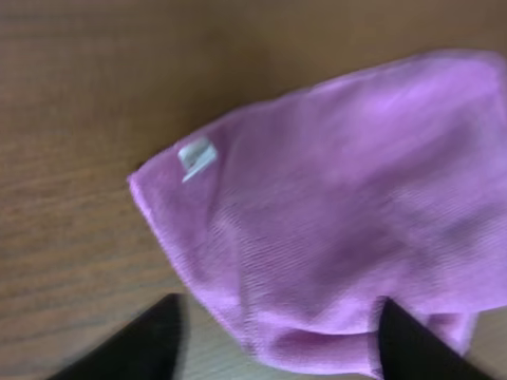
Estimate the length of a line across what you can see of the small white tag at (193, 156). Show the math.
True size: about 1.8 cm
Opposite edges: (185, 145), (202, 169)
Size in pixels = sqrt((202 - 185)^2 + (169 - 145)^2) = 29 px
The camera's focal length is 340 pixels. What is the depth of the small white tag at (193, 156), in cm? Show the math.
Depth = focal length * true size / size in pixels = 340 * 1.8 / 29 = 21.1 cm
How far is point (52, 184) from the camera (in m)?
0.199
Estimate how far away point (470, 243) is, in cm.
20.5
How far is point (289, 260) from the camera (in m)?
0.196
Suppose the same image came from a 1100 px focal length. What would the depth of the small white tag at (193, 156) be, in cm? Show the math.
Depth = focal length * true size / size in pixels = 1100 * 1.8 / 29 = 68.3 cm
